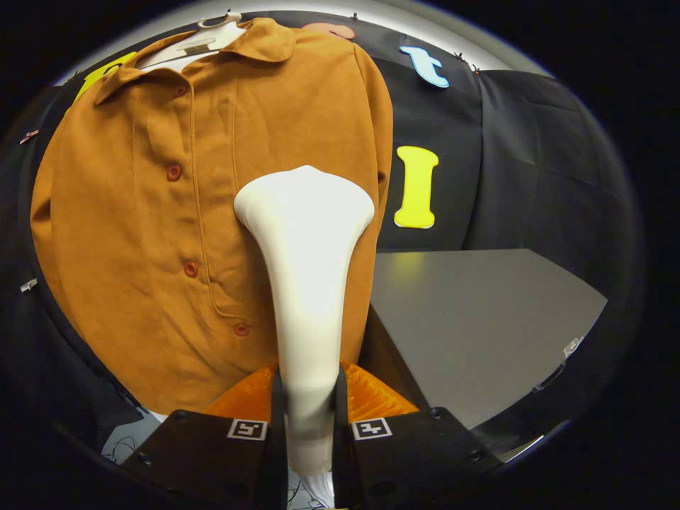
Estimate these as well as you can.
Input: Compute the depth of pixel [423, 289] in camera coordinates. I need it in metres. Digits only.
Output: 0.280
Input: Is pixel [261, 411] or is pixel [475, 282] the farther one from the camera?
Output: pixel [475, 282]
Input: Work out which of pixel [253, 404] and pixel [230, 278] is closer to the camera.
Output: pixel [253, 404]
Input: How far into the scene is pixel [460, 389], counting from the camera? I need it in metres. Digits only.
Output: 0.125
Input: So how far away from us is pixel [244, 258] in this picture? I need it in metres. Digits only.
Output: 0.194
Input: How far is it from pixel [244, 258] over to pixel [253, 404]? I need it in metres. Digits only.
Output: 0.146
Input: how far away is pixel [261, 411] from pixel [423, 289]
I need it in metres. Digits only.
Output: 0.250
